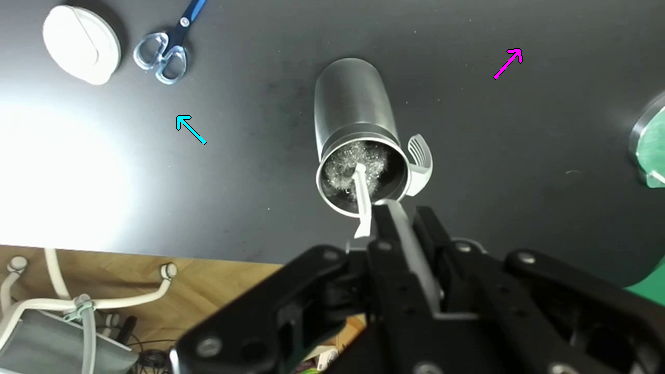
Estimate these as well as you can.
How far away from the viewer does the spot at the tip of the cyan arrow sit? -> 548 mm.
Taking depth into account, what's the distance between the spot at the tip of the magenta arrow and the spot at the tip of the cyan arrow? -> roughly 479 mm
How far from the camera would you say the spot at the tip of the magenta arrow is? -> Maybe 509 mm.
